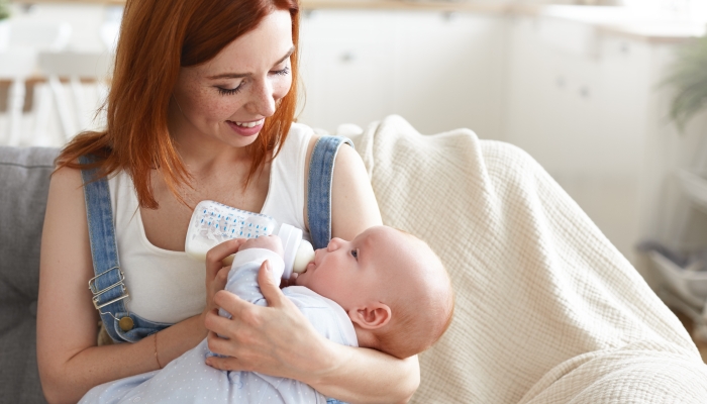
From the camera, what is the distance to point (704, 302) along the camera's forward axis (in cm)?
282

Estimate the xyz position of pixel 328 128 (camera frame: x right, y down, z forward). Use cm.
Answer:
(-15, -44, 443)

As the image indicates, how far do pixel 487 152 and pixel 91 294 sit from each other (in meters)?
0.80

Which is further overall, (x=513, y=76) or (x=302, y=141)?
(x=513, y=76)

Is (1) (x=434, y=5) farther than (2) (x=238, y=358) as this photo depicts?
Yes

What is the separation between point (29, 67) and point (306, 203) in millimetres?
2453

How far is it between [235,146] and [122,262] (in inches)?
10.7

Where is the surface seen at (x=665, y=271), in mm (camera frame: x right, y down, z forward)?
(1230, 273, 2924)

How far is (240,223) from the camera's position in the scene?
116 centimetres

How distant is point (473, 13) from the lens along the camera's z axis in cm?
443

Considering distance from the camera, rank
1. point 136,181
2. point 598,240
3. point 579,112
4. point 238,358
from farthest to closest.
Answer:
point 579,112 → point 598,240 → point 136,181 → point 238,358

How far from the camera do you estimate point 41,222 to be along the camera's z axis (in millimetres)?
1477

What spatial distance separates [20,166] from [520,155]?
1025 mm

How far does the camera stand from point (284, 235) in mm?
1120

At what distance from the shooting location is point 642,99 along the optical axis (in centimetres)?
298

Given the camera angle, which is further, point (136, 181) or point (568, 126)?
point (568, 126)

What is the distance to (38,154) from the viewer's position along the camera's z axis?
1.55 m

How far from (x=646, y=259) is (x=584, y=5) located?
5.63 ft

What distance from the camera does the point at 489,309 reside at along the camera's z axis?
4.56ft

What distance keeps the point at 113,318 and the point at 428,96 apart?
11.6ft

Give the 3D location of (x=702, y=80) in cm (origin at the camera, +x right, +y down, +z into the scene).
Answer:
(131, -46, 278)

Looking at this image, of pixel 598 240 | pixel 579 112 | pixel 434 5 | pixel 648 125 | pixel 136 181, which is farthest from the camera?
pixel 434 5

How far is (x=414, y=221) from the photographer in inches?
56.7
